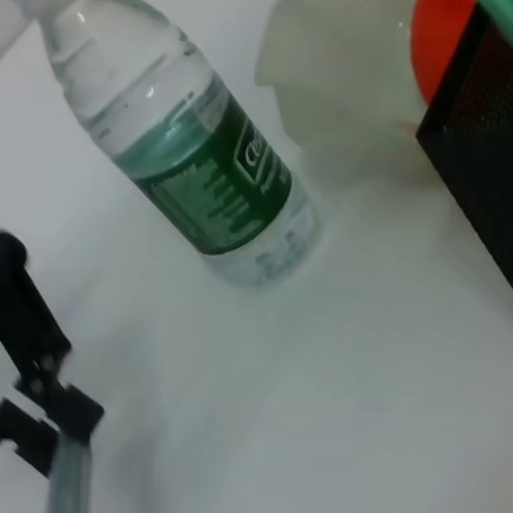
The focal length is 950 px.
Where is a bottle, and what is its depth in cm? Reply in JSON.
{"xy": [209, 146], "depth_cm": 40.5}
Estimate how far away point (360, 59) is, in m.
0.49
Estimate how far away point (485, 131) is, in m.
0.26
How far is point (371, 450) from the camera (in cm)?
36.2
